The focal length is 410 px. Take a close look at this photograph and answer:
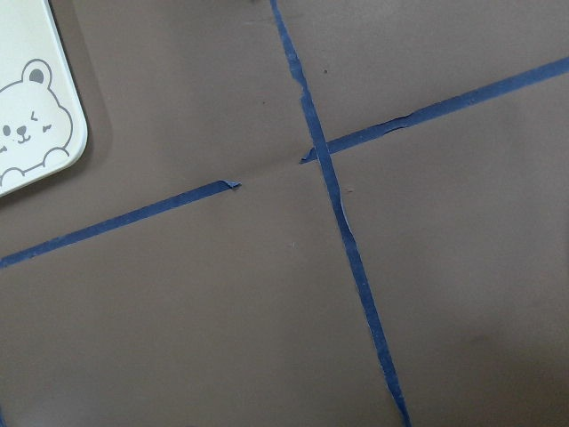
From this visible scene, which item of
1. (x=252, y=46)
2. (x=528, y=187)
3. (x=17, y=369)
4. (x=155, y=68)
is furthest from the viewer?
(x=17, y=369)

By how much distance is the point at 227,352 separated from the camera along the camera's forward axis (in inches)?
13.94

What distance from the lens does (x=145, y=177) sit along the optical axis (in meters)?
0.364

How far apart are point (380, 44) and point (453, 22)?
0.173 ft

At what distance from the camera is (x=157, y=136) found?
36.0 centimetres

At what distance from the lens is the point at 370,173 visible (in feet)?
1.041

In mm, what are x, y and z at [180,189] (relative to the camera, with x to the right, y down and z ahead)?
(-92, -19, 357)

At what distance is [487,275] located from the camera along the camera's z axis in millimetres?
301

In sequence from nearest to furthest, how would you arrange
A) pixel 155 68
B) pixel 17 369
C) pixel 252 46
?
1. pixel 252 46
2. pixel 155 68
3. pixel 17 369

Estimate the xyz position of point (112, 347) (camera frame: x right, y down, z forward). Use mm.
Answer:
(-161, 126, 381)

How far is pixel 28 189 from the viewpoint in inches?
15.55

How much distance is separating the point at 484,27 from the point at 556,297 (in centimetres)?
19.9

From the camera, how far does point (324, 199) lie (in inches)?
12.87

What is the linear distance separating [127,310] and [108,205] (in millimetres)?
97

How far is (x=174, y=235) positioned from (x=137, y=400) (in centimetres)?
15.9

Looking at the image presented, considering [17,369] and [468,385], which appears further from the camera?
[17,369]

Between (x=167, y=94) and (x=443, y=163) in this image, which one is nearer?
(x=443, y=163)

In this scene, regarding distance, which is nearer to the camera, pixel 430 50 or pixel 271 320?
pixel 430 50

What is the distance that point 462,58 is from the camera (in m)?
0.297

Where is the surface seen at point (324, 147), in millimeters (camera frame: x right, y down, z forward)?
(30, -51, 325)

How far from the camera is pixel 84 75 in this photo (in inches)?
14.72

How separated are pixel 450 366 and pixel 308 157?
0.193m

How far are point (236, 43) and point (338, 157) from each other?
0.419 feet
